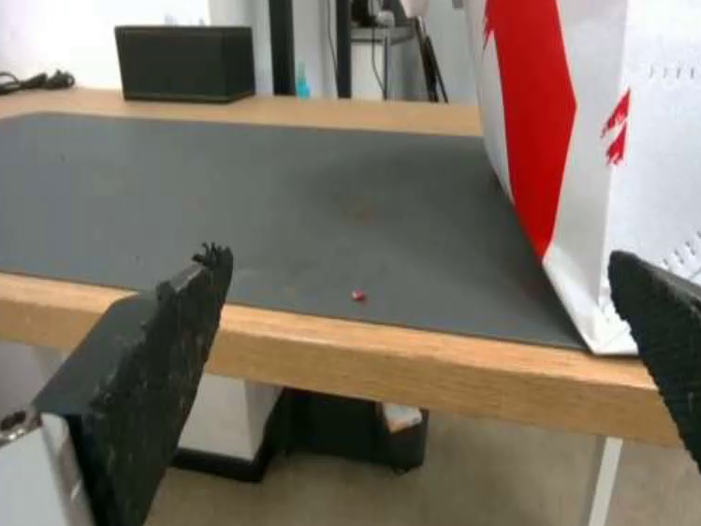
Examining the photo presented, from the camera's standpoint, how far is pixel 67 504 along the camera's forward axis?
6.9cm

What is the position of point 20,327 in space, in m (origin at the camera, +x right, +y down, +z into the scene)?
(-0.208, 0.031, 0.307)

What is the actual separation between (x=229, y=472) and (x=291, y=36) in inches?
33.53

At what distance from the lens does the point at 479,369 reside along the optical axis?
9.09 inches

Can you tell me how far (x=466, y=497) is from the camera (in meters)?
1.159

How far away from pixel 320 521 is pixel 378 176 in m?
0.871

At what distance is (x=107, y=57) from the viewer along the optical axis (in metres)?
0.998

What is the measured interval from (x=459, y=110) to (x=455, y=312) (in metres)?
0.549

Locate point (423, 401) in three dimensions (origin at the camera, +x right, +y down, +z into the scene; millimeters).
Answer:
(40, 56, 246)

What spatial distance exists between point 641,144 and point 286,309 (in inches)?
7.58

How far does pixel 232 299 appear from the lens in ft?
0.922

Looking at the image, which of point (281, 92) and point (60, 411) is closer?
point (60, 411)

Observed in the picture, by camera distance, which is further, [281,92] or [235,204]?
[281,92]

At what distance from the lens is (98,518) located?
0.267ft

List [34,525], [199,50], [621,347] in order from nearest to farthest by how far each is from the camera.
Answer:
1. [34,525]
2. [621,347]
3. [199,50]

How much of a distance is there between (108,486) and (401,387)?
18.1 cm

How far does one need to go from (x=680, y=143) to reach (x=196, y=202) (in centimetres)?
35.3

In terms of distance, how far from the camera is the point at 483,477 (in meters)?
1.204

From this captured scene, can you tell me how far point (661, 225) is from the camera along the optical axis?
20.0 cm

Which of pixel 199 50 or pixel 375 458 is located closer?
pixel 199 50

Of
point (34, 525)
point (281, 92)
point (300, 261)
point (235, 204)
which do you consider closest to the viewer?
point (34, 525)

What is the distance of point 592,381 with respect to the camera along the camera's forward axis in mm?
217

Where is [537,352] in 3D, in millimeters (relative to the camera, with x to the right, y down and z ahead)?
(99, 35, 232)
